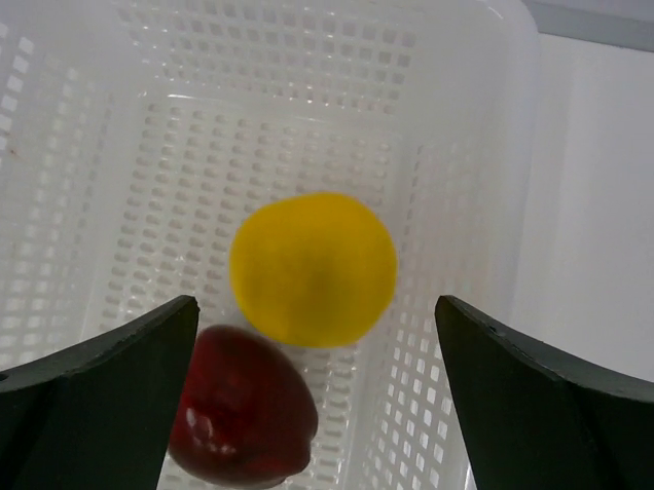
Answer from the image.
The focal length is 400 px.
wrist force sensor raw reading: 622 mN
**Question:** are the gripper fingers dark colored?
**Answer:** Yes, both fingers look black.

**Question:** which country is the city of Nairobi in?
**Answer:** Kenya

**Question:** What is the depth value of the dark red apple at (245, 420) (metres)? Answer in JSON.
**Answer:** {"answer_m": 0.186}

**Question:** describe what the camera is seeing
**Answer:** A yellow rounded object and a dark red apple-like one sit in a white perforated plastic basket, with two dark gripper fingers at the bottom edge.

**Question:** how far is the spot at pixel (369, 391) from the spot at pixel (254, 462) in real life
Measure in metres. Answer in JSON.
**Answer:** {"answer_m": 0.091}

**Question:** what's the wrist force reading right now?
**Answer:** 622 mN

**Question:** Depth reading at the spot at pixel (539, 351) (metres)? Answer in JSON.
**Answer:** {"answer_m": 0.093}

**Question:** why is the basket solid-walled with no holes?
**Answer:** It isn't, the walls have holes.

